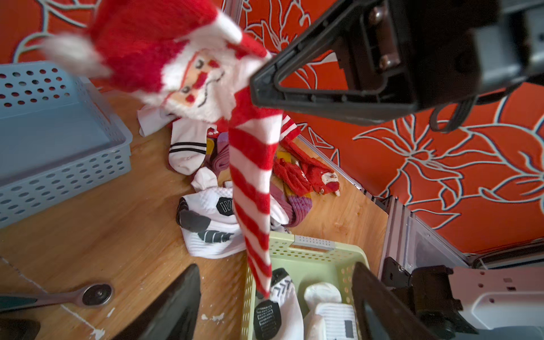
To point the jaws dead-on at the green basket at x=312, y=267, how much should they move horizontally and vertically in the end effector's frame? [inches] 2.9 inches right / 9.8 inches down
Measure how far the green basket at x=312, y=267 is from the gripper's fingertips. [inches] 12.6 inches
